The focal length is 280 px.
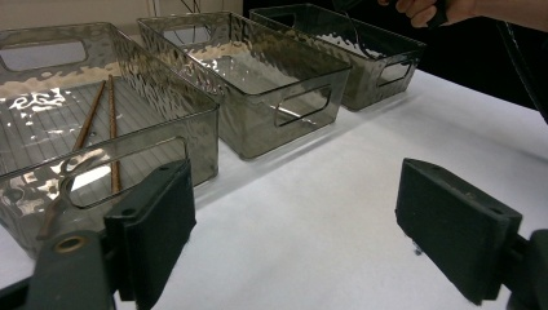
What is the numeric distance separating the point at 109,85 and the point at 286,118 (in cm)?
24.4

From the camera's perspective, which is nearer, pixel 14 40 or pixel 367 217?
pixel 367 217

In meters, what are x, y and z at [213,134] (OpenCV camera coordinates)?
(-0.051, -0.017, 0.236)

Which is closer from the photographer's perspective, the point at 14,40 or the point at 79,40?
the point at 14,40

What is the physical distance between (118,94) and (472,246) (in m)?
0.403

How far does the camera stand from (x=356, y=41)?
52.1 centimetres

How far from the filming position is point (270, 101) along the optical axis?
26.0 cm

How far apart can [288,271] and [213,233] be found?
2.56 inches

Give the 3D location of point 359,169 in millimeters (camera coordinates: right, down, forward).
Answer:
(92, 16, 300)

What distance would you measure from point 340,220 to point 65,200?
203 mm

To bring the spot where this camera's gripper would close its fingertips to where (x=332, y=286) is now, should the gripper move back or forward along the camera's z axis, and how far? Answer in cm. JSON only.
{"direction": "forward", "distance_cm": 8.3}

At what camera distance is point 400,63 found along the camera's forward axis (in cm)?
40.0

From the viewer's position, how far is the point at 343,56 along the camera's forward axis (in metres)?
0.375

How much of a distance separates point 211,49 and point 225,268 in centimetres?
39.1

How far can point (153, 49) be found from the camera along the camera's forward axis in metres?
0.371

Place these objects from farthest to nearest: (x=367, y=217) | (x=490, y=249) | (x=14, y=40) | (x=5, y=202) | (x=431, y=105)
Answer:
(x=431, y=105) > (x=14, y=40) > (x=367, y=217) > (x=5, y=202) > (x=490, y=249)

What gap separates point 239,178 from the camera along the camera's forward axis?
10.70 inches

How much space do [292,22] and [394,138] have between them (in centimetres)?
35.3

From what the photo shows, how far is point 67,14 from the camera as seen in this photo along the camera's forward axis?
696mm

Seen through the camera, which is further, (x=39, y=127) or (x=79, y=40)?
(x=79, y=40)

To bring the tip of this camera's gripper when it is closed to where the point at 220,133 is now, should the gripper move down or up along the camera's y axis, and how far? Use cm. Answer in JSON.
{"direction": "up", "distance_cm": 3.1}

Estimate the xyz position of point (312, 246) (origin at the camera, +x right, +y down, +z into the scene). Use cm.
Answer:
(3.0, 7.1, 22.0)

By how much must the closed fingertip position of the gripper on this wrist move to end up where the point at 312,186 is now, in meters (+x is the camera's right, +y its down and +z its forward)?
(0.027, 0.023, 0.159)

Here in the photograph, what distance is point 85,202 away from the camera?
228mm

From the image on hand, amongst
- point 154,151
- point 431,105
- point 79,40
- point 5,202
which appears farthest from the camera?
point 431,105

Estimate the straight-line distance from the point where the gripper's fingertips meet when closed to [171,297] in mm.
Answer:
131

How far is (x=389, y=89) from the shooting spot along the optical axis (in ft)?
1.392
